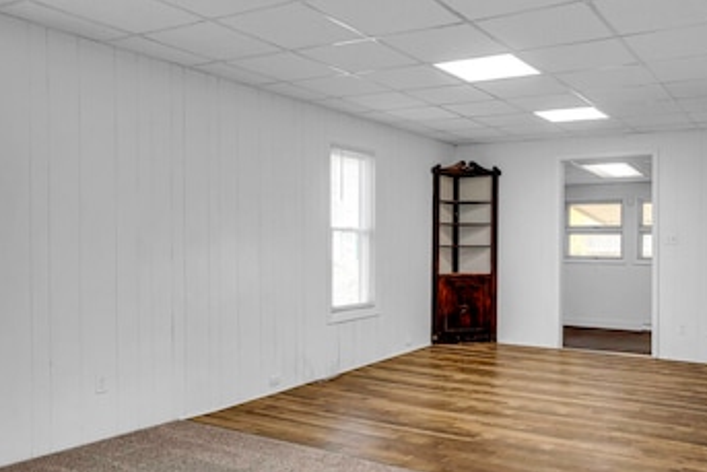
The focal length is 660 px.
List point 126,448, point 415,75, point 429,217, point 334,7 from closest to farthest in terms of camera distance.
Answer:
point 334,7 → point 126,448 → point 415,75 → point 429,217

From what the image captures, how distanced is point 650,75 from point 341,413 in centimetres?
331

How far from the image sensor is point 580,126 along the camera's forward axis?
6.63 metres

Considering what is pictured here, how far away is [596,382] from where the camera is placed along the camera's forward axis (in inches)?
221

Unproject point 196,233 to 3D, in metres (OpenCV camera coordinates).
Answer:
(-1.11, -0.01, 4.91)

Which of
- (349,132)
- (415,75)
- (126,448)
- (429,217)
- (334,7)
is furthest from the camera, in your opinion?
(429,217)

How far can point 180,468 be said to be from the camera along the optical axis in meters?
3.67

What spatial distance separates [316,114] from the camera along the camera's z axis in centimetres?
602

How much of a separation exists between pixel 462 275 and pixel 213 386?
3657mm

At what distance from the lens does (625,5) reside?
3251 millimetres

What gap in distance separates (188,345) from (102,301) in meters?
0.76

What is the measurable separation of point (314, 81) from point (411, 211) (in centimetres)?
263

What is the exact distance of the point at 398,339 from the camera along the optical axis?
719cm

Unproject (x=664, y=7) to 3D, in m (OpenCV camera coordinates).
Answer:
(1.59, -1.17, 3.24)

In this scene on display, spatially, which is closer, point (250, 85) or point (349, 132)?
point (250, 85)

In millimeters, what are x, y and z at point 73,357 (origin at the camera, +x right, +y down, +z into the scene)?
(-1659, 735, 4141)

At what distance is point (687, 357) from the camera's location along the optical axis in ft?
21.4

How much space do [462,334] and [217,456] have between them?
440cm

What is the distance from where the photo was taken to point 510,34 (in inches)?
149

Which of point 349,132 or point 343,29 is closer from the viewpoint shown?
point 343,29

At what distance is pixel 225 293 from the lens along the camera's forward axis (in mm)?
5126

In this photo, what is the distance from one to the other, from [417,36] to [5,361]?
2.94m
